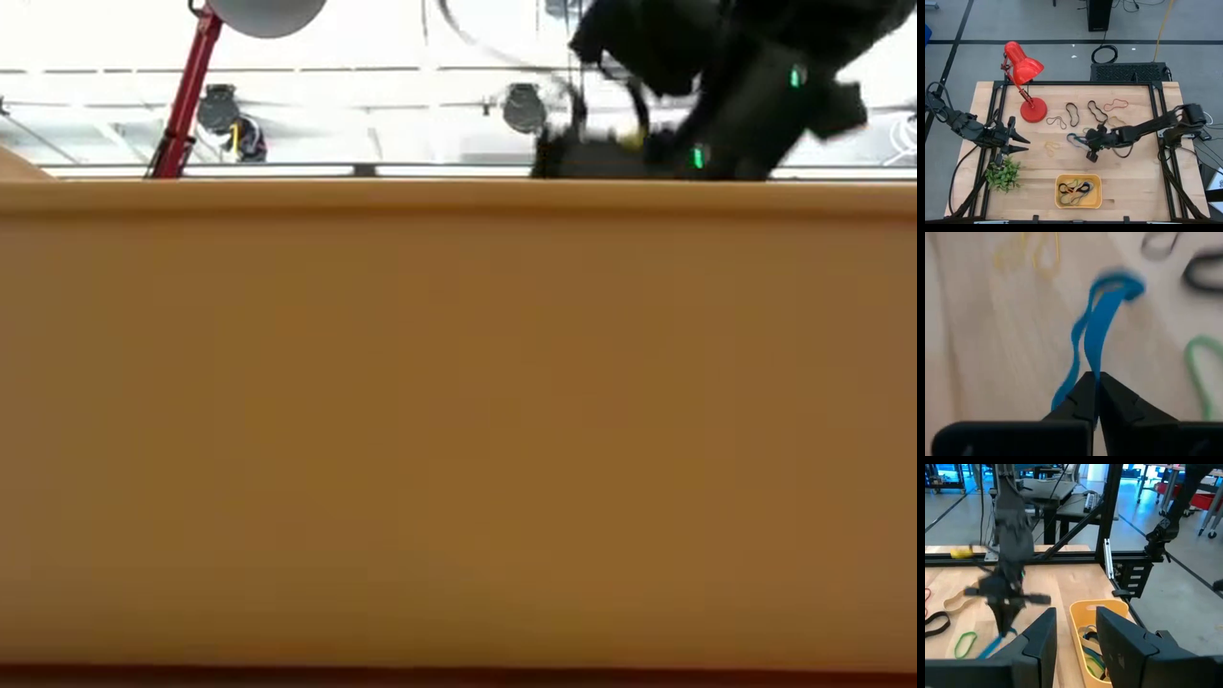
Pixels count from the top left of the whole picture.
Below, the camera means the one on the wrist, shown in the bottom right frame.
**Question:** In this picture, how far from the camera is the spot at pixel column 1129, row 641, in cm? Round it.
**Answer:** 7cm.

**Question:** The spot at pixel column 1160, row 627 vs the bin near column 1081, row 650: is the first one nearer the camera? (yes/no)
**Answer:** No.

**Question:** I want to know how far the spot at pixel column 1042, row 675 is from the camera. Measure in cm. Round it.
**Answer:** 6cm.

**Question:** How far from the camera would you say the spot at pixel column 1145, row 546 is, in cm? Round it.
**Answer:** 88cm.

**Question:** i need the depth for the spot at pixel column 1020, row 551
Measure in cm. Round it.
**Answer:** 36cm.

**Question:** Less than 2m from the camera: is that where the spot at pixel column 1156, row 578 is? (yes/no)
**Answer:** No.

